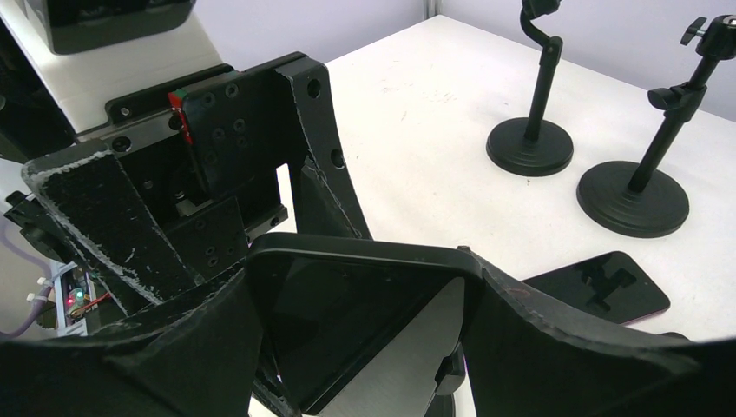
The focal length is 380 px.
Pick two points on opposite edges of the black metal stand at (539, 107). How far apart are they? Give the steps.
Real span ≈ 16.3 cm
Opposite edges: (522, 174), (559, 38)
Span in the image = √((559 − 522)² + (174 − 38)²) = 141 px
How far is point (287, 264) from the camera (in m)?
0.107
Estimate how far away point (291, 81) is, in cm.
13.8
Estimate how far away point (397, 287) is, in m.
0.107
